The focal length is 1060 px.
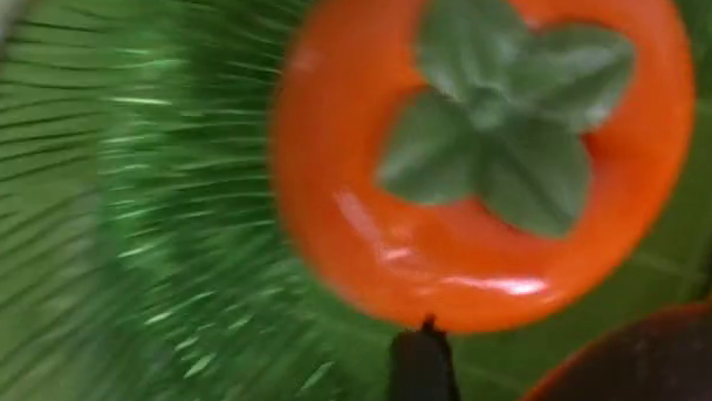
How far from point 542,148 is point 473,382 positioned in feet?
0.286

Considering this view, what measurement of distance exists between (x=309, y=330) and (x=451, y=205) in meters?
0.076

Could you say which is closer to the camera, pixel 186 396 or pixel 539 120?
pixel 539 120

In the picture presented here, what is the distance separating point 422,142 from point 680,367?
113 mm

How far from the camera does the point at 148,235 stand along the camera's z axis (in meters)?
0.248

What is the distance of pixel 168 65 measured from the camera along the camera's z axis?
0.239 meters

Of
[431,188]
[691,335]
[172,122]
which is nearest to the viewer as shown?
[691,335]

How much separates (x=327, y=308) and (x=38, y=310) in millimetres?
72

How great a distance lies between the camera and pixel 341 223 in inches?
8.22

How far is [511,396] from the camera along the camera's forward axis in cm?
27.2

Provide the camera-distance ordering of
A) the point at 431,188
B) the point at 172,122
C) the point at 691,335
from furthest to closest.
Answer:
the point at 172,122 → the point at 431,188 → the point at 691,335

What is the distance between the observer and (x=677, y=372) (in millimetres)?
93

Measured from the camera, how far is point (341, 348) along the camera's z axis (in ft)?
0.878

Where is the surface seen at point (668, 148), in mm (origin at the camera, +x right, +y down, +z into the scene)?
(63, -11, 218)

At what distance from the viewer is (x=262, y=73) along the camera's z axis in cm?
25.0

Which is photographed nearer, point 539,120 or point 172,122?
point 539,120

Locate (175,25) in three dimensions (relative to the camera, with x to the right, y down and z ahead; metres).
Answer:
(-0.041, -0.039, 0.236)

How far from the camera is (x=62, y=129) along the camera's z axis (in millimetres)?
227

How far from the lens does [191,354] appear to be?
0.846ft

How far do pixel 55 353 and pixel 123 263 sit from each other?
26 millimetres

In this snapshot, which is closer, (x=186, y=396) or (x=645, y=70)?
(x=645, y=70)

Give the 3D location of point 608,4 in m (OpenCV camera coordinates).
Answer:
(0.050, -0.039, 0.211)
